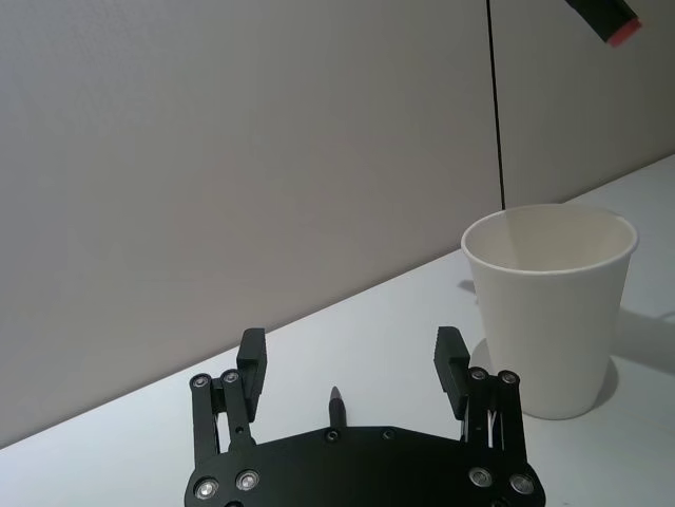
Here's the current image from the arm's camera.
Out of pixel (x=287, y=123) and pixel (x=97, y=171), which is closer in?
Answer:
pixel (x=97, y=171)
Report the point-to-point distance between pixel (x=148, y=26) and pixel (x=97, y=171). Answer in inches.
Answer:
4.5
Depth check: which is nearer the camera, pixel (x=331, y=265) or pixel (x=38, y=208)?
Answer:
pixel (x=38, y=208)
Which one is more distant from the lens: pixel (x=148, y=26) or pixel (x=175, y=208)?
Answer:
pixel (x=175, y=208)
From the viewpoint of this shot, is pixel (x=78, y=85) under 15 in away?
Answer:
Yes
